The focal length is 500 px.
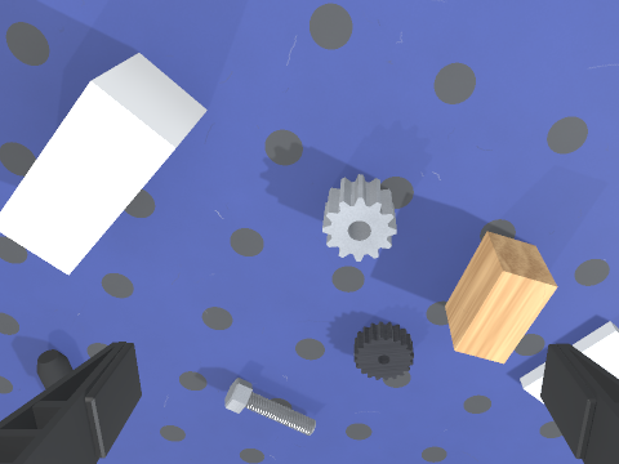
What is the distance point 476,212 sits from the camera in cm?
22.4

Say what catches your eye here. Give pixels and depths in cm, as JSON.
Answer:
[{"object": "plug", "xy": [52, 367], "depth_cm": 28.4}, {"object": "block", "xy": [498, 298], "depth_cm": 21.0}, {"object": "gear", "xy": [363, 208], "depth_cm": 20.3}, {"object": "bolt", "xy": [266, 407], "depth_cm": 29.1}]

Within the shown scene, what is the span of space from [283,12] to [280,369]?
18.9 cm

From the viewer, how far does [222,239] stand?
24.5 cm

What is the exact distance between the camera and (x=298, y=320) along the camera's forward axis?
268mm

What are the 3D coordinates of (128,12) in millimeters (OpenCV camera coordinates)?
(-68, -83, 194)

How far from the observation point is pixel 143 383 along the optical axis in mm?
305

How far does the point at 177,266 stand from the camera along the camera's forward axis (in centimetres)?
25.6

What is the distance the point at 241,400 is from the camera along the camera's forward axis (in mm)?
284

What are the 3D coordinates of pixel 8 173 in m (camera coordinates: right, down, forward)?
(-0.135, -0.026, 0.237)

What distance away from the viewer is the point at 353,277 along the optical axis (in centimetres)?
25.0

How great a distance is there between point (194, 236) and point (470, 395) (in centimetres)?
18.0

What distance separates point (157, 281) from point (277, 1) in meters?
0.149

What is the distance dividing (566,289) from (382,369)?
102 millimetres

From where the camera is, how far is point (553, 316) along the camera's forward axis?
252mm
